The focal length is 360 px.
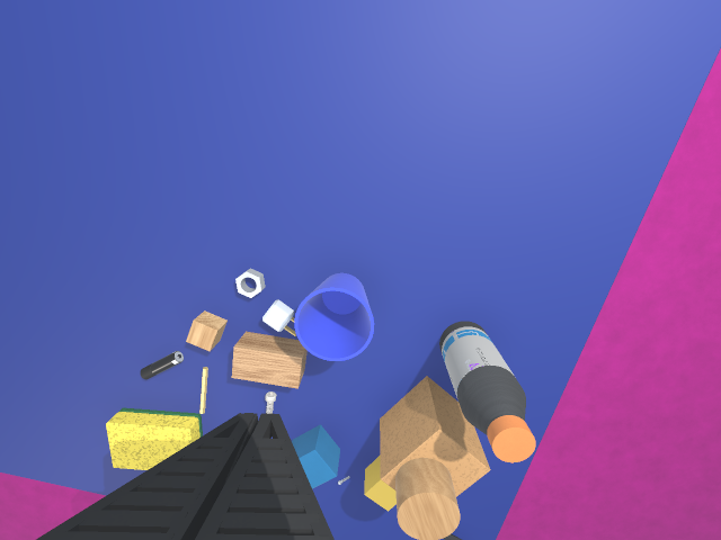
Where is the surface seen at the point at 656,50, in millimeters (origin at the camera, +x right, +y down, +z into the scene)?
(260, -194, 319)

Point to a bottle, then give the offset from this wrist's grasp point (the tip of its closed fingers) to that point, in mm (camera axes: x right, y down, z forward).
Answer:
[487,390], offset (130, 50, 175)

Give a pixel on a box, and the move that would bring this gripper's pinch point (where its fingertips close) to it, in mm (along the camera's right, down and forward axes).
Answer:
(430,437), offset (96, 108, 224)

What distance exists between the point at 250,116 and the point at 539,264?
32.5 cm

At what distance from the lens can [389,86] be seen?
1.103 ft

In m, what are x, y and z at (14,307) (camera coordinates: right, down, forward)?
(-0.397, 0.043, 0.416)

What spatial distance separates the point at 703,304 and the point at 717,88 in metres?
0.57

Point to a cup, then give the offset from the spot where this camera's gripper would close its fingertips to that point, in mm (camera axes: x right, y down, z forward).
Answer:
[335,318], offset (4, 6, 276)

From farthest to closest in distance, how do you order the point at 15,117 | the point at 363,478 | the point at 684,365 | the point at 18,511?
the point at 18,511 → the point at 684,365 → the point at 363,478 → the point at 15,117

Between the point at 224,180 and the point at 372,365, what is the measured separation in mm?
255

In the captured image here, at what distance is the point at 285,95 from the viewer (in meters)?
0.34

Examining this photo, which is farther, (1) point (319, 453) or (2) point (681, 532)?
(2) point (681, 532)

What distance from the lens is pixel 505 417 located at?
262 millimetres

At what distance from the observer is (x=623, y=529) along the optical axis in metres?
1.27

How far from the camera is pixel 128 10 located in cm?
32.8

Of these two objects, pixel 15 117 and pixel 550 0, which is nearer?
pixel 550 0

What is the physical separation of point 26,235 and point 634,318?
4.427 feet

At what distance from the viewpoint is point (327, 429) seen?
44.3 centimetres

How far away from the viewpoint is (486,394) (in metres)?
0.28

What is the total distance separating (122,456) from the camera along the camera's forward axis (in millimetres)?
431

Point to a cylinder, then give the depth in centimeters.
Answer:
(426, 500), 30.6 centimeters

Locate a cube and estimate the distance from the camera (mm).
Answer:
(206, 331), 383 mm

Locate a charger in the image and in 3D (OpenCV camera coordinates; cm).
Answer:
(279, 316), at (-8.5, 4.9, 38.1)
